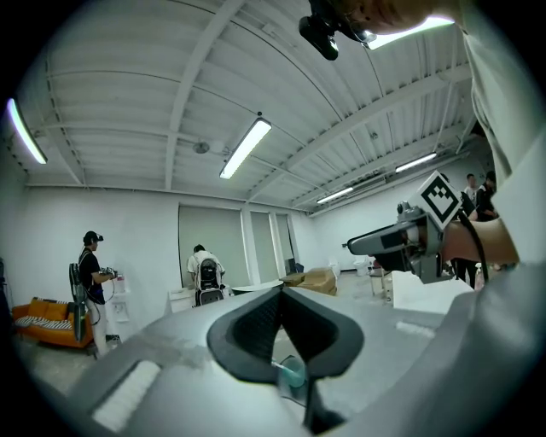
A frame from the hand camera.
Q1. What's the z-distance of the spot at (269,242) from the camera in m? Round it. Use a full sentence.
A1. The spot at (269,242) is at a depth of 3.6 meters.

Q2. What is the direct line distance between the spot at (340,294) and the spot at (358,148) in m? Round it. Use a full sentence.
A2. The spot at (340,294) and the spot at (358,148) are 3.0 meters apart.

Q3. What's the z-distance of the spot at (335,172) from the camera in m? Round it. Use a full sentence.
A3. In this image, the depth of the spot at (335,172) is roughly 2.9 meters.

